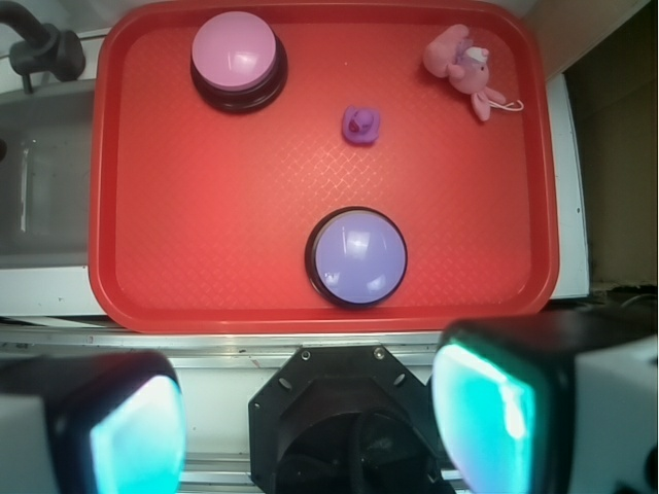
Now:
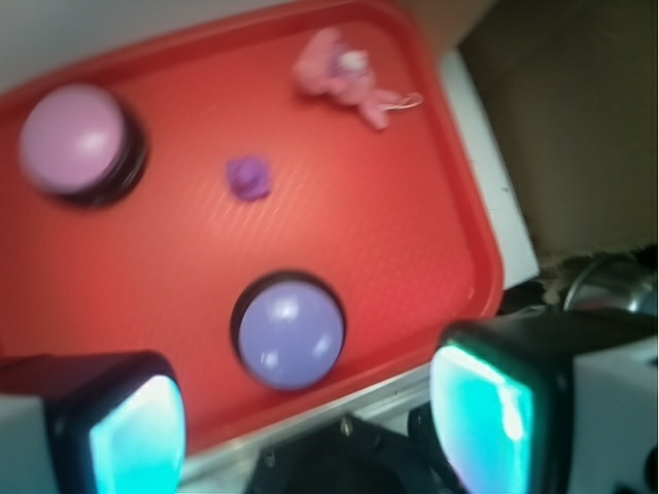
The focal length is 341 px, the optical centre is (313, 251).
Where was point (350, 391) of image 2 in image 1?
[389, 330]
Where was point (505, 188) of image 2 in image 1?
[577, 209]
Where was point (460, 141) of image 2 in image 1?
[549, 151]
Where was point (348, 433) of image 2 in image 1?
[380, 358]
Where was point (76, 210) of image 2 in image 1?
[214, 110]
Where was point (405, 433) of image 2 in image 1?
[424, 383]
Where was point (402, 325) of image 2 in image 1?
[450, 293]
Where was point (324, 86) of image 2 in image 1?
[446, 70]
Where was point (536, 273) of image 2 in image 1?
[586, 294]
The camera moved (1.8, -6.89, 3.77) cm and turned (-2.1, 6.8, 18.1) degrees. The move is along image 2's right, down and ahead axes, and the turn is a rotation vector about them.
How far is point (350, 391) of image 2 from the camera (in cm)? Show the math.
Match in image 1: (389, 330)
Lens distortion: small
Corrected for the turn = (389, 330) rotated by (2.1, -6.8, -18.1) degrees = (366, 295)
Parallax in y = 295 − 391 = -96 px
Pixels from centre = 295 − 251 = 44 px
Depth = (focal length × move down − pixels from centre × move ahead) ÷ parallax = (341 × (-6.89) − 44 × 3.77) ÷ (-96) = (-2349.49 − 165.88) ÷ (-96) = -2515.37 ÷ (-96) = 26.2 cm
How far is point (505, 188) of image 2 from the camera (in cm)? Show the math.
Match in image 1: (577, 209)
Lens distortion: too large to triangulate
Depth by eye ≈ 30.7 cm
